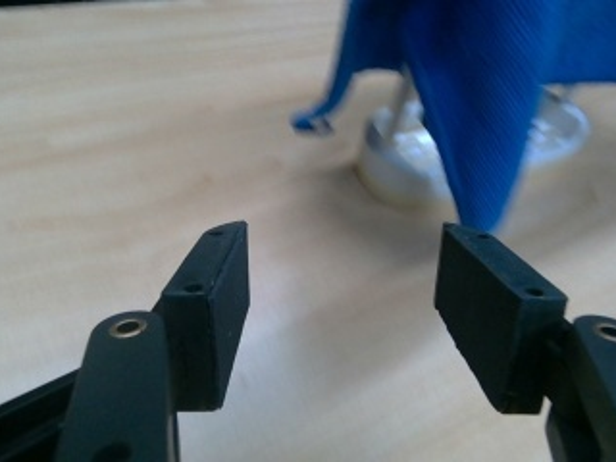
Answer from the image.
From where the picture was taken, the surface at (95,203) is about 212 mm away.
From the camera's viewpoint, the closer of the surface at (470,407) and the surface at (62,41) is the surface at (470,407).
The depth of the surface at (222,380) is 77 mm.
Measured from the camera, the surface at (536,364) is 73 mm away.
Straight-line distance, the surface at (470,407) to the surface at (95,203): 200 mm.
